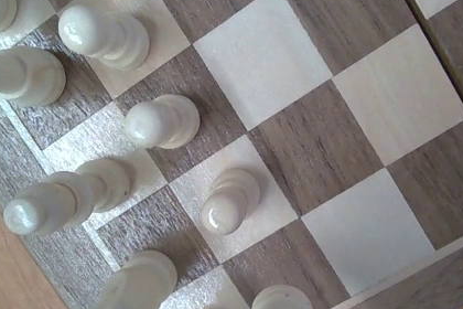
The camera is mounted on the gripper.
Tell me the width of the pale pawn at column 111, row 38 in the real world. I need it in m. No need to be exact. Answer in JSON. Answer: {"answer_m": 0.01}
